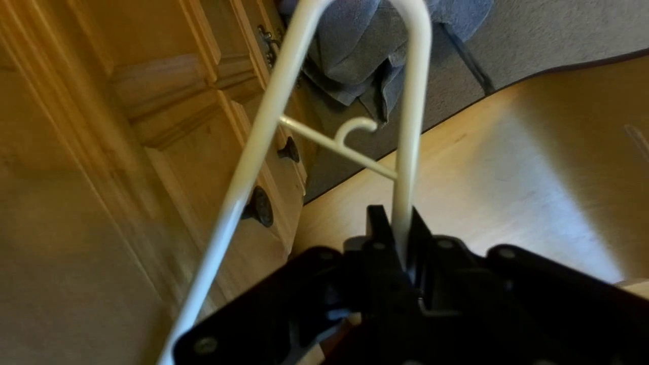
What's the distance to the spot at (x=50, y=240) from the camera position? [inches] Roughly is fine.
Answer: I'd estimate 6 in.
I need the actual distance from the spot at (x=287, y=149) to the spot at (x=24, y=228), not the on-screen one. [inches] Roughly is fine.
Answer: The distance is about 11 in.
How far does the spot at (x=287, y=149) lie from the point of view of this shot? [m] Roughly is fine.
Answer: About 0.41 m from the camera.
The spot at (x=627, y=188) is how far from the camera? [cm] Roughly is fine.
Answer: About 44 cm.
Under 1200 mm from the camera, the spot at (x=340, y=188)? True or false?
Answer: True.
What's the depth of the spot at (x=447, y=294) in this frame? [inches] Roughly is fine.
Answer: Approximately 4 in.
